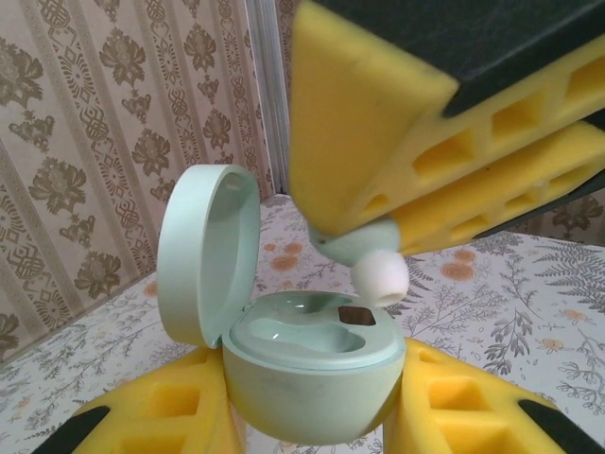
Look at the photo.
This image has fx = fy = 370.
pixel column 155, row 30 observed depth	53.5cm
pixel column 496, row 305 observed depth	41.7cm
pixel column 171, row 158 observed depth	59.7cm
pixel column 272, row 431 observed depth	6.7cm
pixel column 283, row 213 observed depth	69.4cm
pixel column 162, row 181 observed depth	59.1cm
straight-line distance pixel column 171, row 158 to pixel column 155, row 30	18.7cm
